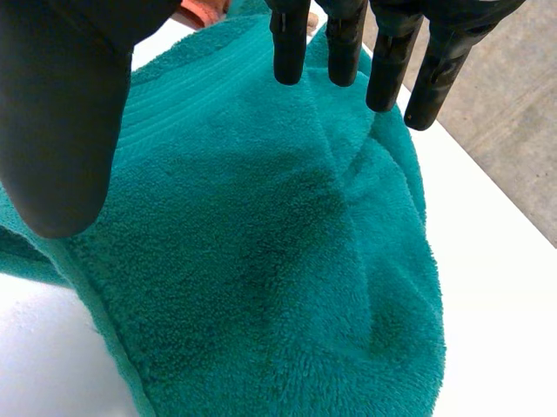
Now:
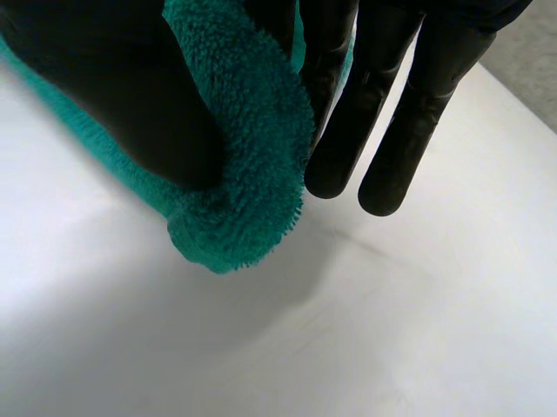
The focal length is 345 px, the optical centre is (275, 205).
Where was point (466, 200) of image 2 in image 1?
[523, 346]
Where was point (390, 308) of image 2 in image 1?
out of view
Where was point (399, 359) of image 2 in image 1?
out of view
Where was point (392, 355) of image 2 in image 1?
out of view
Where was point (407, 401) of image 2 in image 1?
out of view
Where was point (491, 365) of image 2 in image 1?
out of view
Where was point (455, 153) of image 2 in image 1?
[503, 291]
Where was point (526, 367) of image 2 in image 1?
out of view
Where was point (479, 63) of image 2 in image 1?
[499, 189]
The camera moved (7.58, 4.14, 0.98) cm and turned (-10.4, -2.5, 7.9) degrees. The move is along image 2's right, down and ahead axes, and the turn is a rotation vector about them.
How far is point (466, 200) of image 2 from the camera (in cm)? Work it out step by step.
In image 1: (523, 346)
Lens distortion: small
Corrected for the turn = (523, 346) rotated by (10.4, 2.5, -7.9) degrees = (547, 246)
Disparity in x = 547 - 466 = 81 px
Pixels from centre = 547 - 275 = 272 px
Depth = (focal length · move right - pixels from centre · move ahead) / disparity = (345 · 7.58 - 272 · 0.98) / 81 = (2615.1 - 266.56) / 81 = 2348.54 / 81 = 29.0 cm
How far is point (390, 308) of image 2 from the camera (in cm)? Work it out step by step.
In image 1: out of view, so can't triangulate
Depth by eye ≈ 19.0 cm
